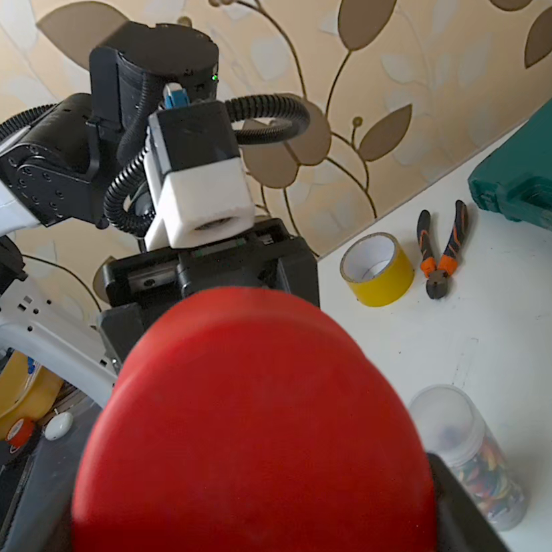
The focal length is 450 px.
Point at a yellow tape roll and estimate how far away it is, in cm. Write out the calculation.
Location: (374, 261)
Edge pixels: (357, 240), (396, 299)
Apparent size = √((396 − 357)² + (299 − 240)²) = 71 px
Physical size ≈ 10.0 cm
Depth = focal length × physical size / apparent size = 450 × 10.0 / 71 = 63.4 cm
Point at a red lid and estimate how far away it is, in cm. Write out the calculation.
Location: (254, 495)
Edge pixels: (81, 464), (427, 464)
Apparent size = 427 − 81 = 346 px
Physical size ≈ 5.8 cm
Depth = focal length × physical size / apparent size = 450 × 5.8 / 346 = 7.5 cm
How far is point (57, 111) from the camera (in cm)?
33.4
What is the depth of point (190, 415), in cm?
7.4
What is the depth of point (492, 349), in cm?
47.7
